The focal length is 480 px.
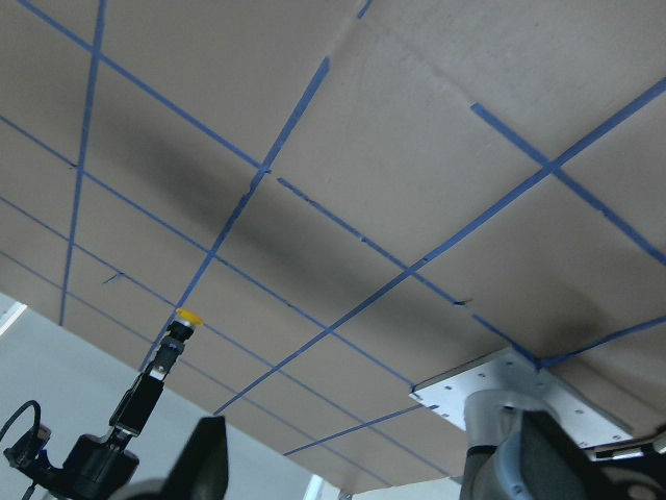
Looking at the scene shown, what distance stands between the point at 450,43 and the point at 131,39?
358 mm

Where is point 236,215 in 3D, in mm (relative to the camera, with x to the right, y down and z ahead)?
(-144, -51, 709)

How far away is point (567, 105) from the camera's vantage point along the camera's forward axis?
0.437 meters

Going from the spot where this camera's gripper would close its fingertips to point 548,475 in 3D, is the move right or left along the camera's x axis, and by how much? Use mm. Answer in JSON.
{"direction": "right", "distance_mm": 44}

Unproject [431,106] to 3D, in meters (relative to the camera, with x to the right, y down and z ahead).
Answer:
(0.096, -0.143, 0.483)

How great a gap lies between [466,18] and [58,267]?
3.205 feet

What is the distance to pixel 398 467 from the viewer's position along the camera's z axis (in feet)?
3.884

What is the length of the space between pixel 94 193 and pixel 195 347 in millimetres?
437

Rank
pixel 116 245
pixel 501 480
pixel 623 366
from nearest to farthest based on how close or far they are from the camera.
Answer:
pixel 501 480, pixel 623 366, pixel 116 245

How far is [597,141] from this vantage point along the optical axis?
0.450 m

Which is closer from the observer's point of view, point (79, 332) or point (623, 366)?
point (623, 366)

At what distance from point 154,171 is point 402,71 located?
407 millimetres

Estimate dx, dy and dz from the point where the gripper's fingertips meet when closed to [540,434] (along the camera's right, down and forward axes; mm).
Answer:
(44, -8, -29)

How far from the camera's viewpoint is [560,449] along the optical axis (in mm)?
121

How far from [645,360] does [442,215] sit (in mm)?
340

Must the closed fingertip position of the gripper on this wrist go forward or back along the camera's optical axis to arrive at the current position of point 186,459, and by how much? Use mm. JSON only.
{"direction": "back", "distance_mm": 40}

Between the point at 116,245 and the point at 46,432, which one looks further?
the point at 116,245

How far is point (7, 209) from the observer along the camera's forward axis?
0.938 metres

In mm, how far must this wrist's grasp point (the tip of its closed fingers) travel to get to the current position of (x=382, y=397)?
834

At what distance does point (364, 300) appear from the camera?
74.9 cm

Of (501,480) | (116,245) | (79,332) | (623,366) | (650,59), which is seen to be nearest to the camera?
(650,59)

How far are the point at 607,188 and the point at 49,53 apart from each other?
0.672 metres

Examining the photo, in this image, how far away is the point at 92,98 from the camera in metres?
0.641

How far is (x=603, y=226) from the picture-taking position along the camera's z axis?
513 millimetres

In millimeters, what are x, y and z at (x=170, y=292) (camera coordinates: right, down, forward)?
(-324, 83, 951)

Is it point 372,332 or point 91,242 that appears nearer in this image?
point 372,332

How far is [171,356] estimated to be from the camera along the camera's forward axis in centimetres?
67.7
